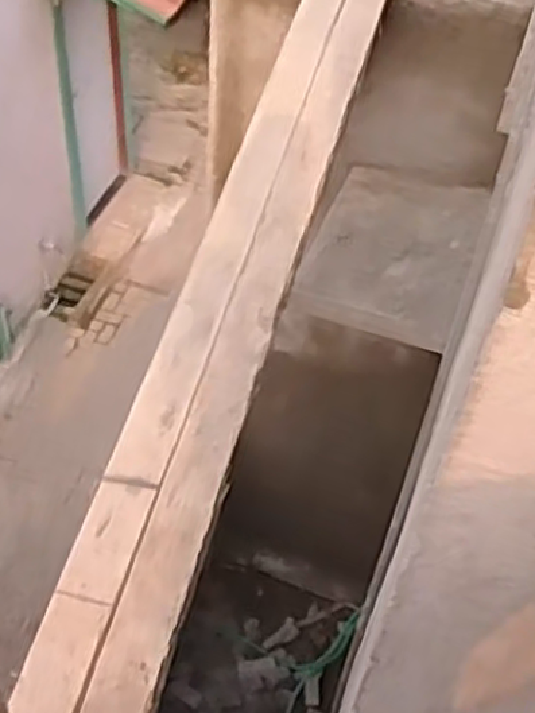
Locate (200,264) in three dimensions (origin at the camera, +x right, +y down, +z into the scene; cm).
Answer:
(-17.0, -22.4, 228.3)

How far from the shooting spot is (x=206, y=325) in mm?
2115

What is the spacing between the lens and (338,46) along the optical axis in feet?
9.288

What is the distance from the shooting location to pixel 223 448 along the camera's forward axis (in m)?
1.862

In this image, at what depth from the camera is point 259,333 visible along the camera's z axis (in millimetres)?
2091

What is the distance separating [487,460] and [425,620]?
0.731ft

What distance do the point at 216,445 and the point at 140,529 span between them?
0.236 m

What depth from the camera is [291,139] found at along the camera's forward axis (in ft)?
8.546

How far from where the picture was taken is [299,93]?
107.60 inches

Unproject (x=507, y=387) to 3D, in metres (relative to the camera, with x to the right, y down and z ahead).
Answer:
(0.130, 0.018, 0.494)

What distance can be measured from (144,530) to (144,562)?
74 mm

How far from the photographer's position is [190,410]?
1.938 metres

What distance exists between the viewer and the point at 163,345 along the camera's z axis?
6.874 feet

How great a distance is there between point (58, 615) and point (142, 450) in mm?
408

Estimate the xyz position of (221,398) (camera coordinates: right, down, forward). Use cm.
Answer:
(-10.0, 9.3, 194.5)

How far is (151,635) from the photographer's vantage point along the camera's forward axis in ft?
5.437
